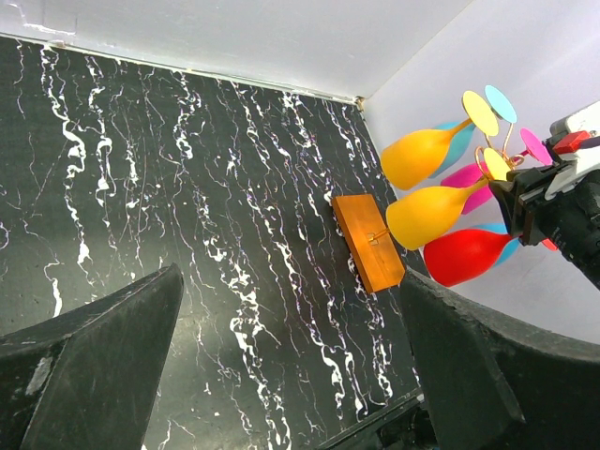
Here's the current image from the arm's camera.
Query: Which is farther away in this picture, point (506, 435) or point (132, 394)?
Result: point (132, 394)
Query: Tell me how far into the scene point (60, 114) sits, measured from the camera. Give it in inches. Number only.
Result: 21.1
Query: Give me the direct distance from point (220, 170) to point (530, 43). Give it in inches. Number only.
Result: 25.9
